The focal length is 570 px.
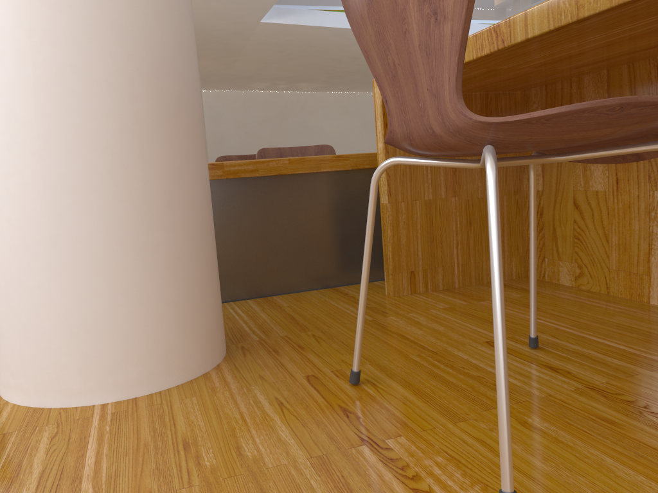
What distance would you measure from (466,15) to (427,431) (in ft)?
1.70

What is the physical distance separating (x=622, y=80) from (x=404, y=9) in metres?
0.89

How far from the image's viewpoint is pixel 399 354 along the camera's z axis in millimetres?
1094

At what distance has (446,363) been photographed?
102 centimetres

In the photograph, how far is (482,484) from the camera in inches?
24.7

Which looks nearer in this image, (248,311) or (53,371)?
(53,371)

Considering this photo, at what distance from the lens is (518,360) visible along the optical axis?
101 centimetres

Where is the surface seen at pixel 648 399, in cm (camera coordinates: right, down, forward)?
(45, 22, 81)

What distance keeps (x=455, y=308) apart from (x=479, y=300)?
104mm

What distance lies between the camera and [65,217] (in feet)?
2.98

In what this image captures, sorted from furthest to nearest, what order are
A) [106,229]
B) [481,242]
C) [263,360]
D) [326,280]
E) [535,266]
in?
[326,280], [481,242], [263,360], [535,266], [106,229]

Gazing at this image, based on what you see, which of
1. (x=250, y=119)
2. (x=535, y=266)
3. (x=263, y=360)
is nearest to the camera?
(x=535, y=266)

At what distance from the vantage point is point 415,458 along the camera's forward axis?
0.70 m

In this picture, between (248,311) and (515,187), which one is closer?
(248,311)

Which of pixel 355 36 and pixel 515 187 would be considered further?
pixel 515 187

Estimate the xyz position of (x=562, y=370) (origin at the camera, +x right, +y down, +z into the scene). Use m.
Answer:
(0.39, 0.21, 0.95)

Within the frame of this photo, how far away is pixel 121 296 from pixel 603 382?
783 mm

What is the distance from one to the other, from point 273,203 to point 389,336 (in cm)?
65

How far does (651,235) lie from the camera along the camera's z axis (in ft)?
4.26

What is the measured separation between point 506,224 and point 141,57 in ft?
3.77

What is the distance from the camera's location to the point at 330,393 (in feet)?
3.03

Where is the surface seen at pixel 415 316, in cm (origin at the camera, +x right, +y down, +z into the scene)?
(21, 17, 136)

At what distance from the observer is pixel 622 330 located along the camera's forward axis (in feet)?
3.72
